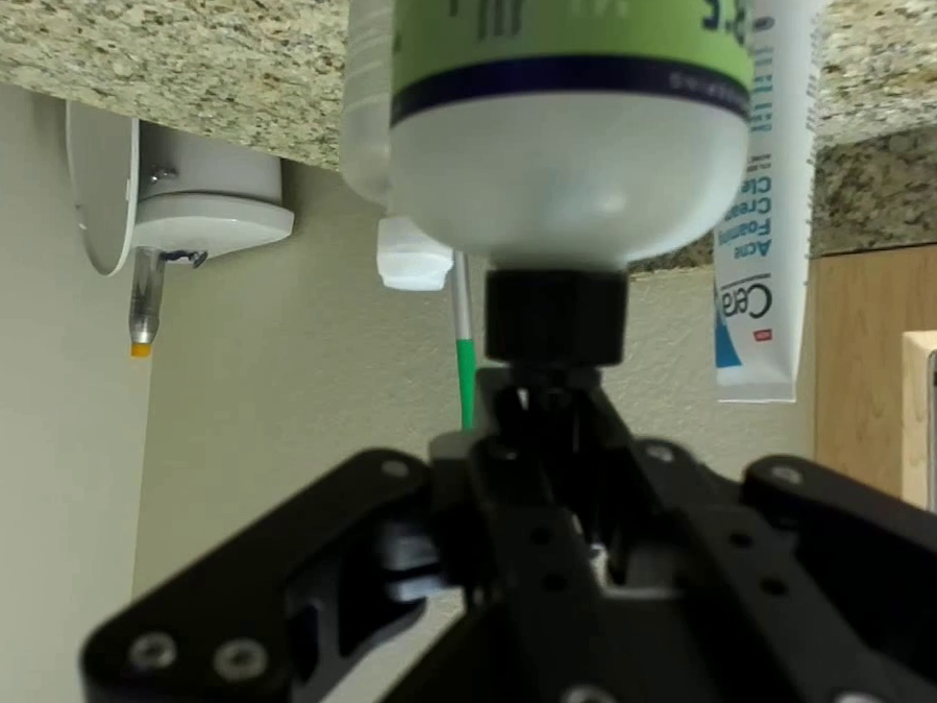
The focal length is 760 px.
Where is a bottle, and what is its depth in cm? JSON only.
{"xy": [574, 65], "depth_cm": 11.6}
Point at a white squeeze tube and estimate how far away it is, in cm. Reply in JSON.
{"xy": [760, 235], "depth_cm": 27.1}
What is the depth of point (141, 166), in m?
1.194
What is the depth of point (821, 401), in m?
0.540
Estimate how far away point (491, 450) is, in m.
0.128
